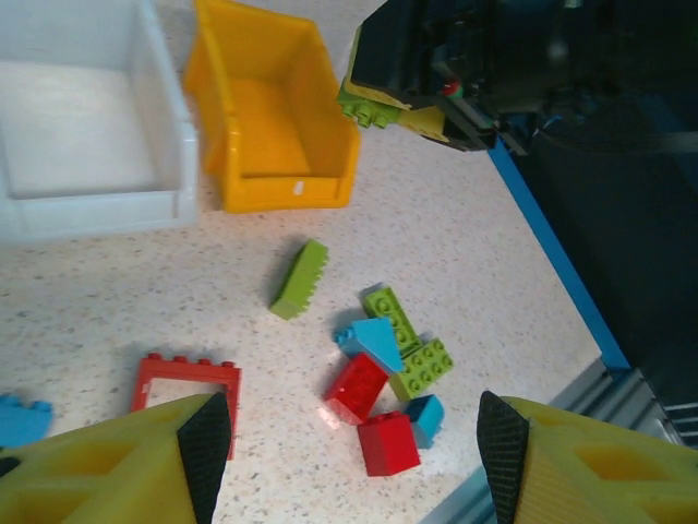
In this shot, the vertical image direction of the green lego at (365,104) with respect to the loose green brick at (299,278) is up.
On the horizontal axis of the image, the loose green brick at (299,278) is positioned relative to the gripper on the left.
